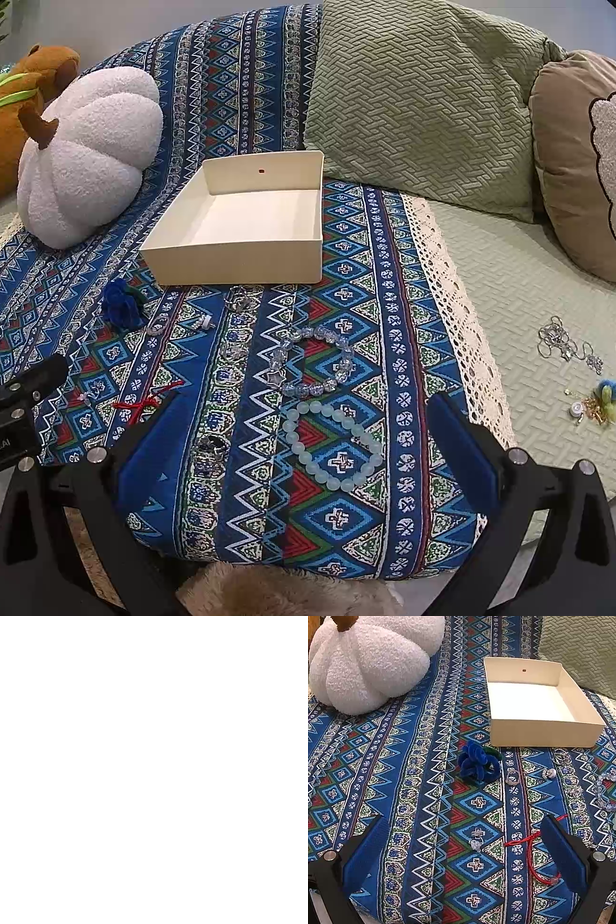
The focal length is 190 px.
In camera coordinates, the white pumpkin cushion at (x=372, y=656) has a depth of 24.0 centimeters.
Of the blue velvet flower at (x=478, y=763) and the point at (x=422, y=732), the one sitting further away is the point at (x=422, y=732).
Between the empty cream box at (x=540, y=702) and the patterned blue cloth at (x=402, y=778), the one closer to the camera is the patterned blue cloth.
Between the empty cream box at (x=540, y=702) and the patterned blue cloth at (x=402, y=778), the distance is 27.2 centimeters.
The depth at the point at (x=506, y=655) is 39.5 centimeters.
Looking through the camera, the point at (x=347, y=891) is about 5.4 centimeters away.
